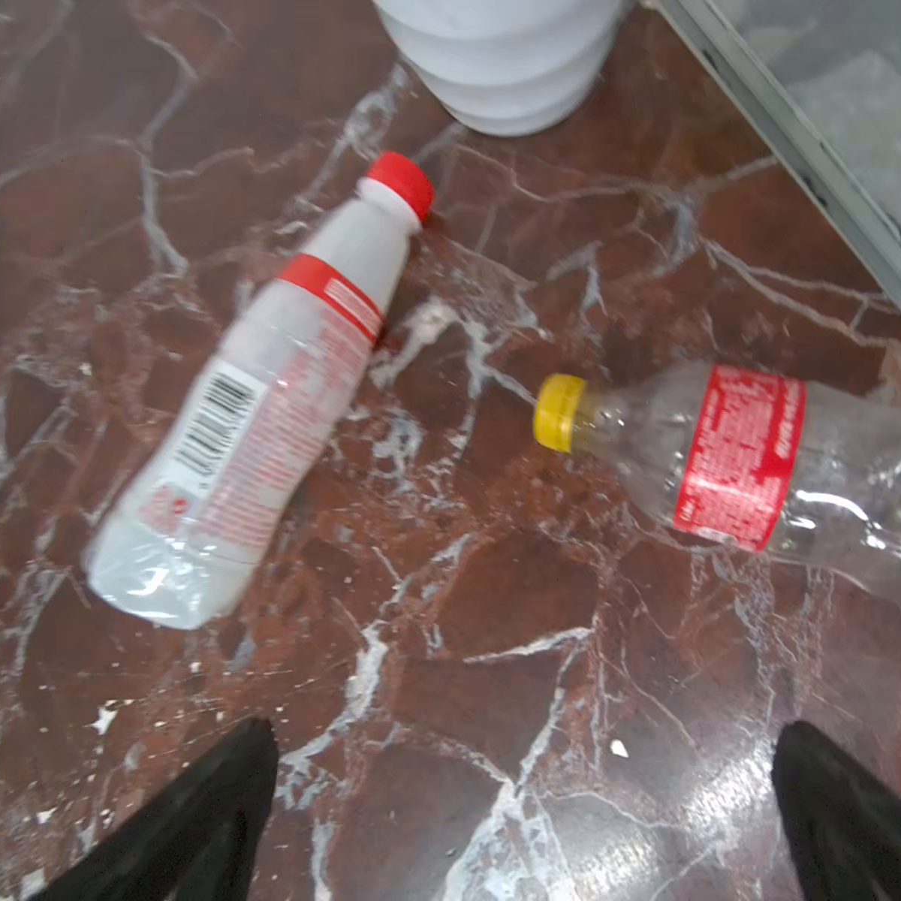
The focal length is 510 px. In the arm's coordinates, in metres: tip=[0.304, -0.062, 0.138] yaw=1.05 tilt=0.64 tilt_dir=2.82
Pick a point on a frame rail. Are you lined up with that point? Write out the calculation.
Frame rail: at (829, 167)
Where the gripper would land if lowered straight down: (563, 629)
Offset right in the image ~ 0.127 m
Offset up in the image ~ 0.199 m
Image right, in the arm's axes = (cos(yaw), sin(yaw)) = (cos(1.05), sin(1.05)) = (0.498, 0.867)
Image up, in the arm's axes = (-sin(yaw), cos(yaw)) = (-0.867, 0.498)
Move = offset right * image right + offset up * image up = 0.127 * (0.498, 0.867) + 0.199 * (-0.867, 0.498) = (-0.109, 0.209) m
New position = tip + move = (0.304, -0.062) + (-0.109, 0.209) = (0.195, 0.147) m
Distance to move = sqrt((-0.109)**2 + 0.209**2) = 0.236 m
Lined up (within 0.02 m)? 0.236 >= 0.02, so no
